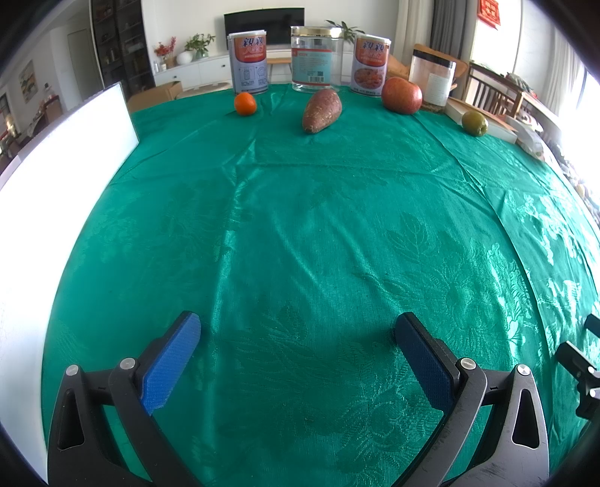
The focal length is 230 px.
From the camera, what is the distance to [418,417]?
0.08 metres

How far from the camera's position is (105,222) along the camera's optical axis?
158 mm

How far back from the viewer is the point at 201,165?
198 mm

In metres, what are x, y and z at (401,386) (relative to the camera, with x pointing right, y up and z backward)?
(0.051, -0.068, -0.092)

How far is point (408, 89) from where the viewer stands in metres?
0.26

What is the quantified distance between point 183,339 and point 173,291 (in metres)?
0.04

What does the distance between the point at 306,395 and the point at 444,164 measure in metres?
0.26

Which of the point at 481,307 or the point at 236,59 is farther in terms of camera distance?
the point at 236,59

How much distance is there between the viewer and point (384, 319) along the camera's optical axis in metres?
0.11

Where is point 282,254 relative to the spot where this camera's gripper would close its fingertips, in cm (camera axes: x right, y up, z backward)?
(-0.9, 3.1, -0.8)

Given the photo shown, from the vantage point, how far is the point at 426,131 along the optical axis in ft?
0.85

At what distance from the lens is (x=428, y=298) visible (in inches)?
4.71

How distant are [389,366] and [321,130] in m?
0.24

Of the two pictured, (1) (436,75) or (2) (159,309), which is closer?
(2) (159,309)

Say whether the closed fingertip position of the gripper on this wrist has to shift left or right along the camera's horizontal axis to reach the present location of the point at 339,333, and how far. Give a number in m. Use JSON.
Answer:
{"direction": "right", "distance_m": 0.021}

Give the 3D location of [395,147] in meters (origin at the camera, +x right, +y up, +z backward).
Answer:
(0.107, 0.110, -0.220)

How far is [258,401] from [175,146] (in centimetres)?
26.6

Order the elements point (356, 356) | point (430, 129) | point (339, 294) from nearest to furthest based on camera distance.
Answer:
point (356, 356) → point (339, 294) → point (430, 129)

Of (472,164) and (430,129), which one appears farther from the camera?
(430,129)

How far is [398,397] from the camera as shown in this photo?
0.290 feet

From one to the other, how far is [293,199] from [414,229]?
91 millimetres

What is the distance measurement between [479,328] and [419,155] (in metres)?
0.19

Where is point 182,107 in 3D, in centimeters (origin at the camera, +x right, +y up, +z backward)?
(-20.4, 25.0, -31.9)

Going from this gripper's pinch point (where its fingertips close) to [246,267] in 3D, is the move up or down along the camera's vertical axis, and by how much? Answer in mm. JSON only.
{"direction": "up", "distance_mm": 24}

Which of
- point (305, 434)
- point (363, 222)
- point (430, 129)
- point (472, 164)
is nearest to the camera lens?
point (305, 434)

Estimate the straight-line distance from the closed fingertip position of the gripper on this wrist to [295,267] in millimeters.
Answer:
24

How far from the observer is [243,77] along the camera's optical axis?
0.997 ft
